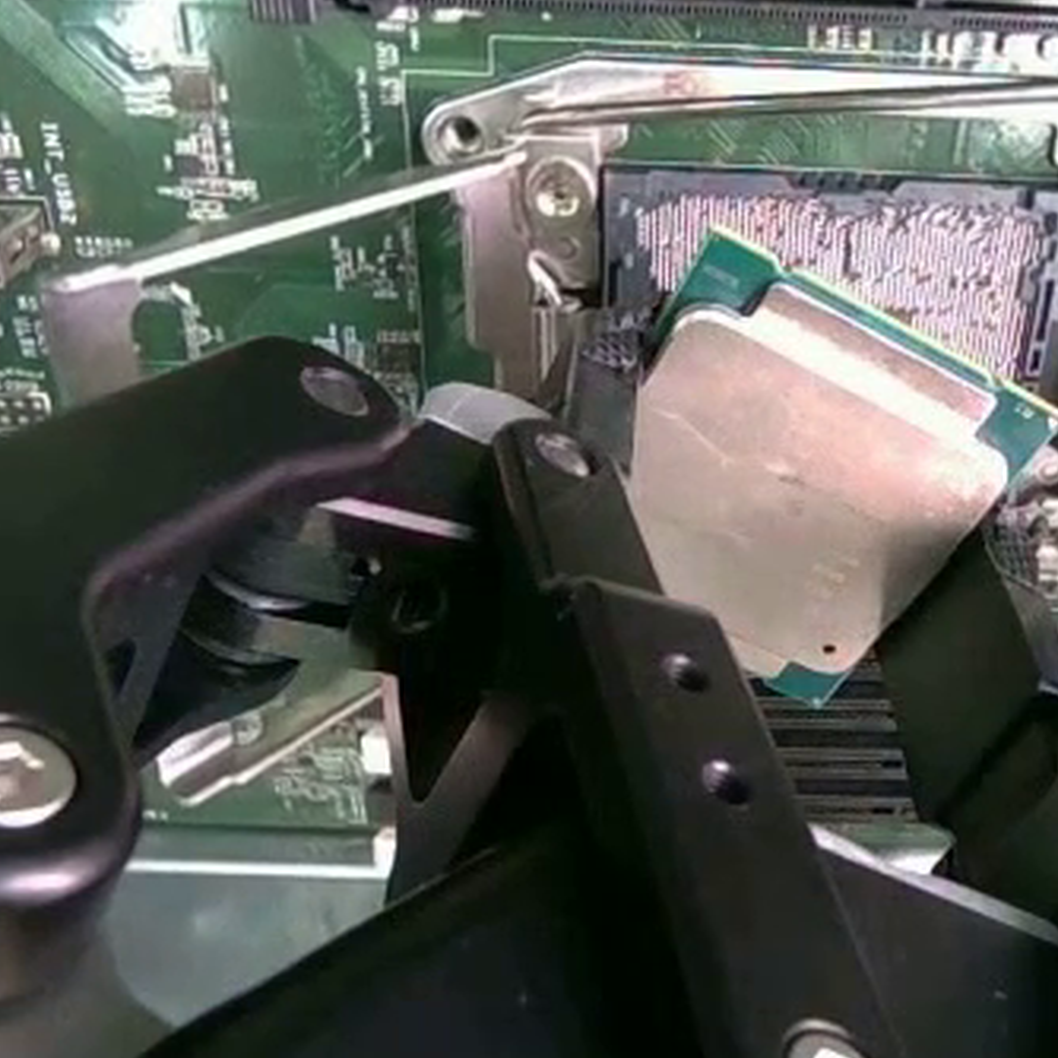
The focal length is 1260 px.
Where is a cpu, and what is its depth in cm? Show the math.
Location: (815, 498)
Opposite edges: (638, 397), (945, 563)
Apparent size = √((945 − 638)² + (563 − 397)²) = 349 px
Physical size ≈ 4.0 cm
Distance from the camera = focal length × physical size ÷ apparent size = 1260 × 4.0 ÷ 349 = 14.4 cm
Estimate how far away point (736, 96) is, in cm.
15.0
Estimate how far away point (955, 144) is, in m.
0.154
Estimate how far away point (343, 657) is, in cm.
11.4
